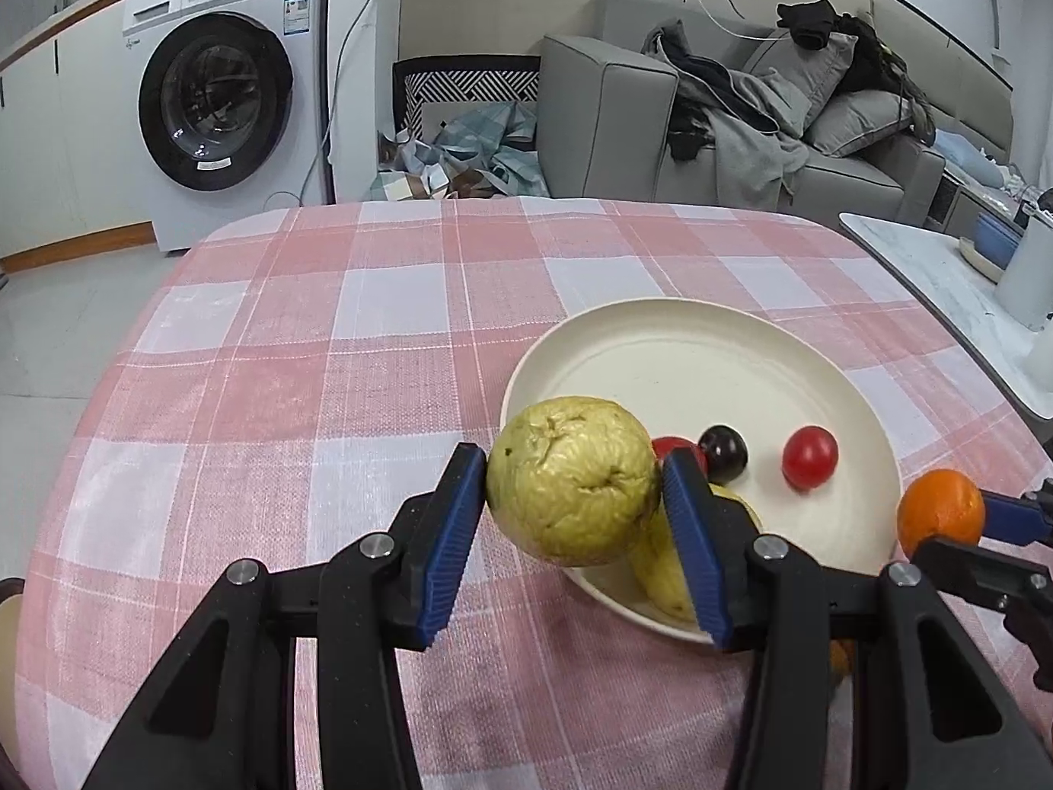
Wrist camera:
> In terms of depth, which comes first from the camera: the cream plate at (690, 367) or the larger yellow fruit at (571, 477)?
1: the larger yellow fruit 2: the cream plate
1
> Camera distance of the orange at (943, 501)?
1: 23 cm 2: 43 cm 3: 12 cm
3
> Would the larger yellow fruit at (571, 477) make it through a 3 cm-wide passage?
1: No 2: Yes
1
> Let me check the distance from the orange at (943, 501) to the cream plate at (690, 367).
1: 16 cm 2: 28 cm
1
